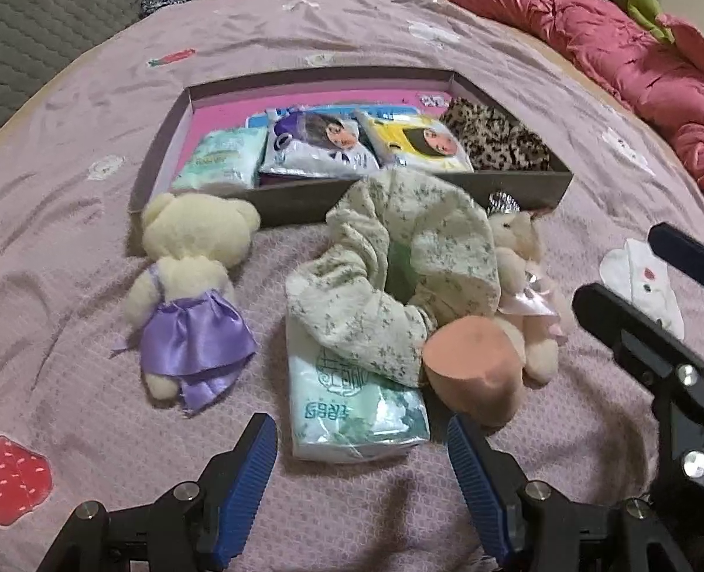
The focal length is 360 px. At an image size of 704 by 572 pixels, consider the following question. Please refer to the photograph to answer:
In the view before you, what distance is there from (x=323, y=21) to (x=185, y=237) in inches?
22.46

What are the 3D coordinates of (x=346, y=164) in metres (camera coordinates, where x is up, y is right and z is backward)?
(0.075, -0.004, -0.212)

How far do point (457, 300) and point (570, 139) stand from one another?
328mm

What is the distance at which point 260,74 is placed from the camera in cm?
32.6

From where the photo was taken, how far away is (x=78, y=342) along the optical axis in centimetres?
16.2

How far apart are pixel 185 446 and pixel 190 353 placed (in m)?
0.04

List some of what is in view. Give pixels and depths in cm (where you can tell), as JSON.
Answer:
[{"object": "tissue pack", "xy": [351, 409], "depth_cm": 13.7}, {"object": "purple dress", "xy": [196, 337], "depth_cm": 14.8}, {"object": "lilac cover", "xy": [75, 151]}, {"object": "peach sponge", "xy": [471, 371], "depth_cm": 13.3}, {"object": "leopard-print cloth", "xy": [495, 143], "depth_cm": 25.4}, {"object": "floral cloth", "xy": [403, 263], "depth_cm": 16.2}]

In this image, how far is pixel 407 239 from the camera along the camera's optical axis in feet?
0.53

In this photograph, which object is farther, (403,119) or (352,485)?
(403,119)

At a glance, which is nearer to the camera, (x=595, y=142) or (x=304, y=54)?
(x=595, y=142)

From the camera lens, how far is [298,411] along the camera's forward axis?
0.431ft

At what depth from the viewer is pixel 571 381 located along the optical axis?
0.547 ft

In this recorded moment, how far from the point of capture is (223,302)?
16.1 centimetres

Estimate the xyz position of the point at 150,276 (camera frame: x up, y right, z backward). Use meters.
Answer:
(0.007, -0.098, -0.155)

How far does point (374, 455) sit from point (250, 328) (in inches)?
3.60

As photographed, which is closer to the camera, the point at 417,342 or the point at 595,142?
the point at 417,342

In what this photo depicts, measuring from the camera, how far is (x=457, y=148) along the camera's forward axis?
9.96 inches

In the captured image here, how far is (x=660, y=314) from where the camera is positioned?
19.7 centimetres
